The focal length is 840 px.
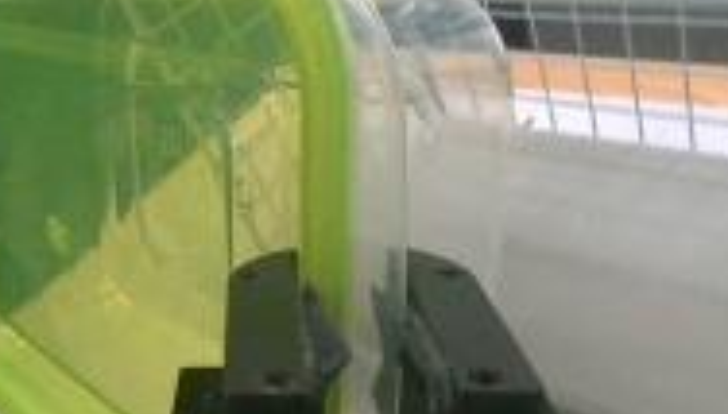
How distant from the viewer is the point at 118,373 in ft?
0.67

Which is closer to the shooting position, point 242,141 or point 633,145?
point 242,141

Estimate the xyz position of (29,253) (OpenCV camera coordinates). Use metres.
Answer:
(-0.089, 0.012, 0.216)

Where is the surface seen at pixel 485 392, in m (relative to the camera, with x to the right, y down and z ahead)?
(0.010, 0.016, 0.073)

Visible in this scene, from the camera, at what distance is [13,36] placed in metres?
0.20

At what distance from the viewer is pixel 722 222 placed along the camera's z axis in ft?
1.27

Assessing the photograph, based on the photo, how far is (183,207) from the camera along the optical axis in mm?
177

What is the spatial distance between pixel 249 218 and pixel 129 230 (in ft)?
0.12

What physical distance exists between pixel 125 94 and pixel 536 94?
0.35m

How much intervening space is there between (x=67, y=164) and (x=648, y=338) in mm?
250

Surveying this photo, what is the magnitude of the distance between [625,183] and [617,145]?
0.03 m

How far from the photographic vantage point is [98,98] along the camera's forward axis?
185 millimetres

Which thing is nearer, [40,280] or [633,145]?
[40,280]

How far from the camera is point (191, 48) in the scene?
0.17 meters

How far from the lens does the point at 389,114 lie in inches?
3.81

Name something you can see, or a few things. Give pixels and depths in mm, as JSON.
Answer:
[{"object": "container", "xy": [129, 141], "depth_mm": 182}]

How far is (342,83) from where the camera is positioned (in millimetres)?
94

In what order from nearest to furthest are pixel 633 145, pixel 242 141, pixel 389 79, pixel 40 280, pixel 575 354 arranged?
1. pixel 389 79
2. pixel 242 141
3. pixel 40 280
4. pixel 575 354
5. pixel 633 145
